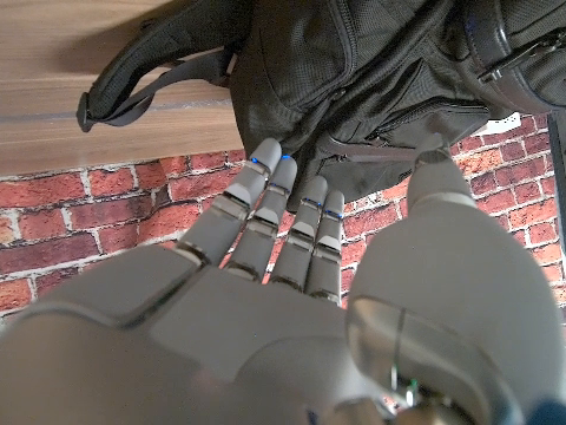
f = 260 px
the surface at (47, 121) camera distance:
18 inches.
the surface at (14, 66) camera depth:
13 inches.
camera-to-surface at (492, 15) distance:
6 inches.
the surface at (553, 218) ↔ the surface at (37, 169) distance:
58 inches.
